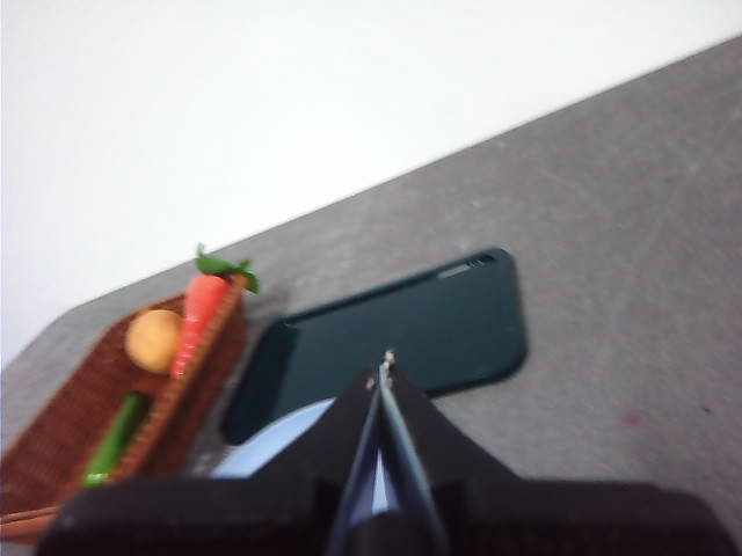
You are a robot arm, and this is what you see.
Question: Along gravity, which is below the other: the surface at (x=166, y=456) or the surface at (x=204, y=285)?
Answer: the surface at (x=166, y=456)

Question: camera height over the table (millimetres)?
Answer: 259mm

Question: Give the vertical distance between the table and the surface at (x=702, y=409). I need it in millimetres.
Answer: 0mm

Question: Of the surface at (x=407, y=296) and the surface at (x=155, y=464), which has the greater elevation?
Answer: the surface at (x=155, y=464)

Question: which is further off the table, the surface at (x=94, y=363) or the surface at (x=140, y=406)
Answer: the surface at (x=94, y=363)

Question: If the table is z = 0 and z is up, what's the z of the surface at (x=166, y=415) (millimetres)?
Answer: 58mm

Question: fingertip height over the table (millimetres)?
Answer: 178mm

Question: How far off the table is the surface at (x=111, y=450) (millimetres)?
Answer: 39mm

